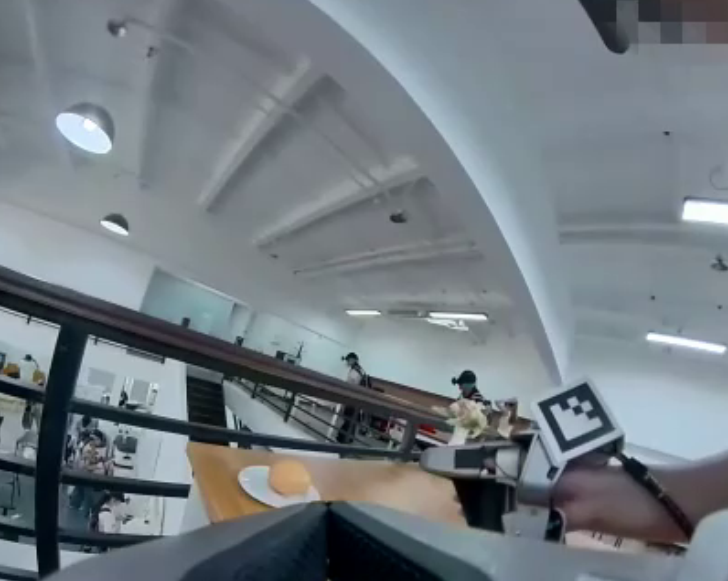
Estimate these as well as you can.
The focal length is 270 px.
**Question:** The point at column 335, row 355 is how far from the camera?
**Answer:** Estimated at 6.182 m.

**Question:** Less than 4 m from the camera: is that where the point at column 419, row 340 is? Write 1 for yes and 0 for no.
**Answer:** 0

